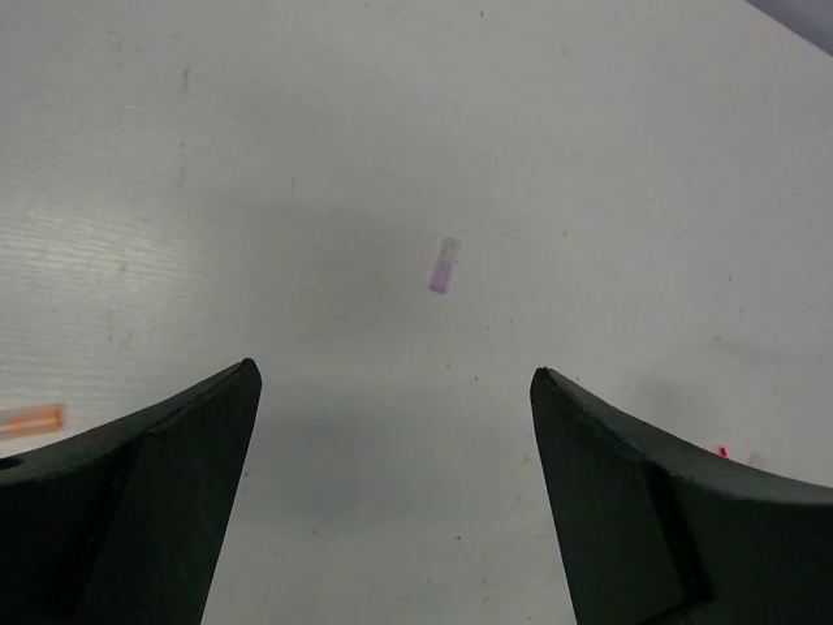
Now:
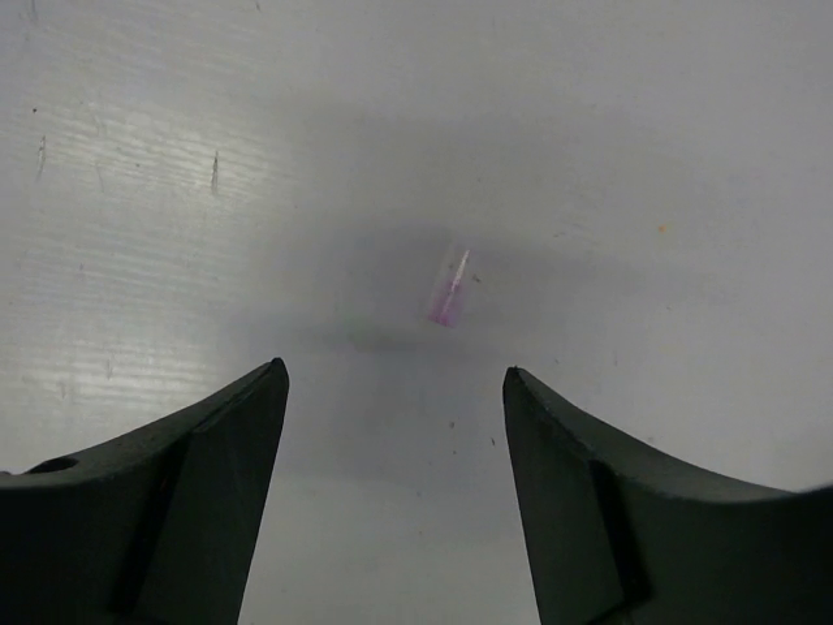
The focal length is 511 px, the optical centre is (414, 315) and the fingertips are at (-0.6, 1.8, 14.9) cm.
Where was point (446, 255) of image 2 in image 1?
[437, 244]
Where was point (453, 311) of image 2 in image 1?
[446, 282]
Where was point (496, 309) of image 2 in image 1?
[472, 282]
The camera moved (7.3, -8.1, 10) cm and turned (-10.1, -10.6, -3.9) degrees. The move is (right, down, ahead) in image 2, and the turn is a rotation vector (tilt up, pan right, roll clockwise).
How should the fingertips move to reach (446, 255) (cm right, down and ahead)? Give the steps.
Match in image 1: (437, 244)
Lens distortion: small
Corrected for the turn = (437, 244) rotated by (10.1, 10.6, 3.9) degrees = (545, 151)
Parallax in y = 151 − 255 = -104 px
Pixels from centre = 151 − 315 = -164 px
Depth = (focal length × move down − pixels from centre × move ahead) / parallax = (511 × (-8.1) − (-164) × 10) / (-104) = (-4139.1 − (-1640)) / (-104) = -2499.1 / (-104) = 24.0 cm
Right of the camera = (x − centre x) × depth / focal length = (446 − 414) × 24.0 / 511 = 1.5 cm
Down from the camera = (y − centre y) × depth / focal length = (255 − 315) × 24.0 / 511 = -2.8 cm
From the fingertips = (right, down, depth) − fingertips = (1.5, -2.8, 24.0) − (-0.6, 1.8, 14.9) = (2.1, -4.6, 9.1) cm
Would closing now pinch that exact spot? no
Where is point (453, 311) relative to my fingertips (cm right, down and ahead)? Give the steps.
Match in image 1: (446, 282)
Lens distortion: small
Corrected for the turn = (446, 282) rotated by (10.1, 10.6, 3.9) degrees = (551, 193)
Parallax in y = 193 − 311 = -118 px
Pixels from centre = 193 − 315 = -122 px
Depth = (focal length × move down − pixels from centre × move ahead) / parallax = (511 × (-8.1) − (-122) × 10) / (-118) = (-4139.1 − (-1220)) / (-118) = -2919.1 / (-118) = 24.7 cm
Right of the camera = (x − centre x) × depth / focal length = (453 − 414) × 24.7 / 511 = 1.9 cm
Down from the camera = (y − centre y) × depth / focal length = (311 − 315) × 24.7 / 511 = -0.2 cm
From the fingertips = (right, down, depth) − fingertips = (1.9, -0.2, 24.7) − (-0.6, 1.8, 14.9) = (2.5, -2.0, 9.8) cm
Would closing now pinch that exact spot? no
